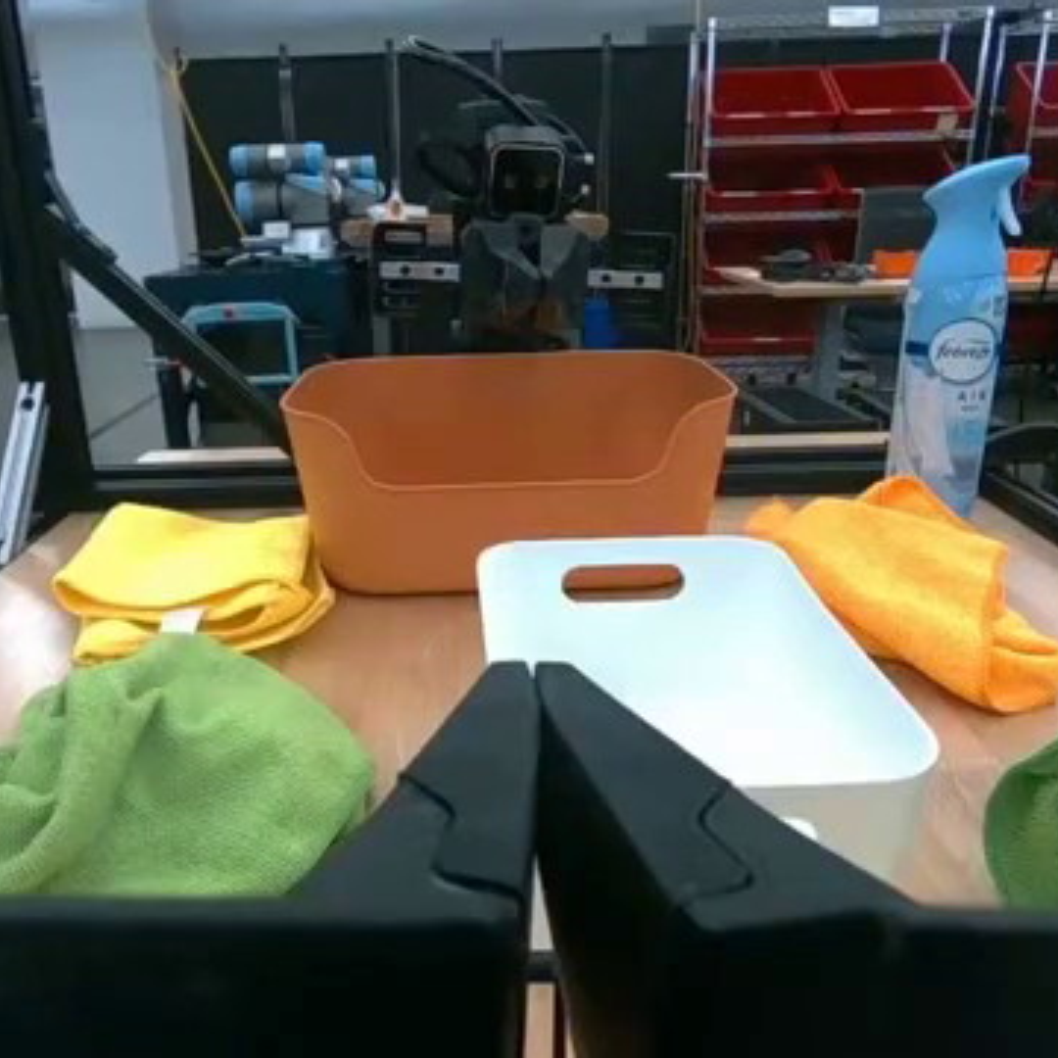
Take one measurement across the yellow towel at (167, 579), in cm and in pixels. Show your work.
Actual size ≈ 15.1 cm
Endpoints: (53, 588), (317, 569)
Size in pixels = √((317 − 53)² + (588 − 569)²) = 265 px
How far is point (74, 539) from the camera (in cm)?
71.4
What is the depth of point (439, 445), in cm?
69.0
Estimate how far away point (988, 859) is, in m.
0.320
